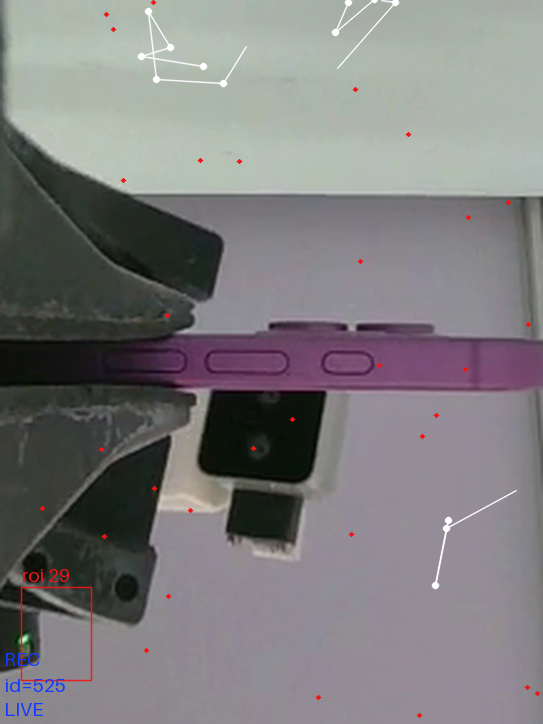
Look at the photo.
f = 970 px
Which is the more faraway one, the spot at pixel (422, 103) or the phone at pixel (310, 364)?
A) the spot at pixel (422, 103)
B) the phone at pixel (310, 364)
A
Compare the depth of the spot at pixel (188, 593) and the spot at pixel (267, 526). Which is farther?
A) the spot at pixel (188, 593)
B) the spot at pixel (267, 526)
A
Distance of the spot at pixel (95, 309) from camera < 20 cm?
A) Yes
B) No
A
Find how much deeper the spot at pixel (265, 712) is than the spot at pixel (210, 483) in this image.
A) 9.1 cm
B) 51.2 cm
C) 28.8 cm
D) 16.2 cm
B
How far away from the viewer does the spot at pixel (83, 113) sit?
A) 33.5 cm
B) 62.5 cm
B
